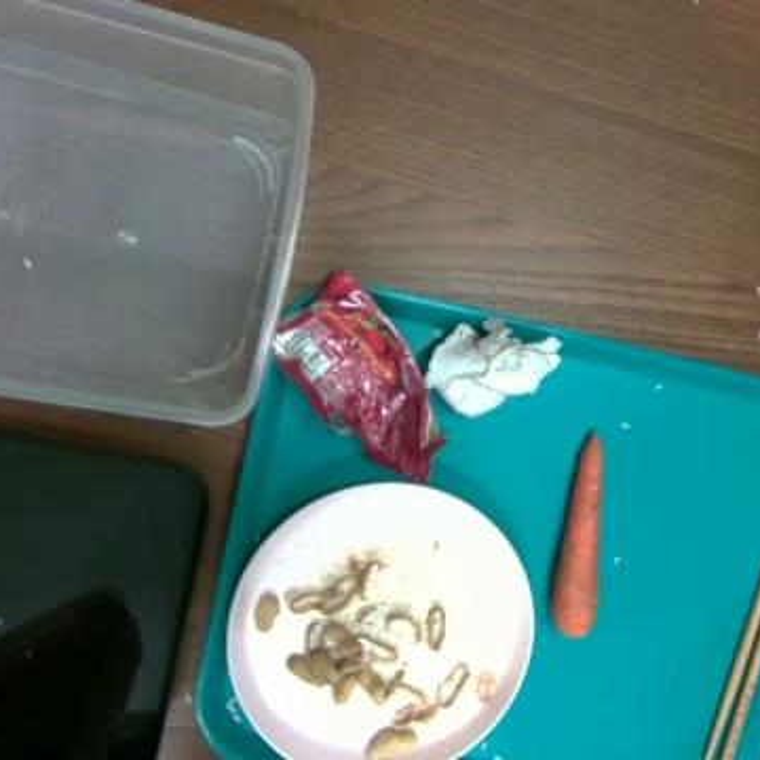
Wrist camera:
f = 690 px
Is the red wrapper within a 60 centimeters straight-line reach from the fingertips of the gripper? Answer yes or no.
yes

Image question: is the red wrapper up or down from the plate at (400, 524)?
up

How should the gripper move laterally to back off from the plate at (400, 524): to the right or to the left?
right

